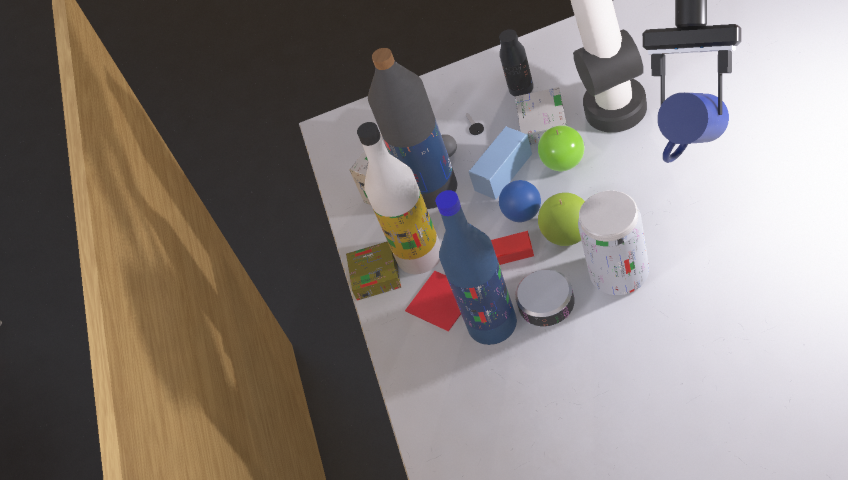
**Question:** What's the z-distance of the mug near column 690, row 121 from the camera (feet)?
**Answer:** 4.9 feet.

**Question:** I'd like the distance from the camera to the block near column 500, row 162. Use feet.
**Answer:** 6.1 feet.

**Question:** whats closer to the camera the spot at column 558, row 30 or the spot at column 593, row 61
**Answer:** The spot at column 593, row 61.

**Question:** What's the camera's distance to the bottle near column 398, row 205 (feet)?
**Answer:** 5.6 feet.

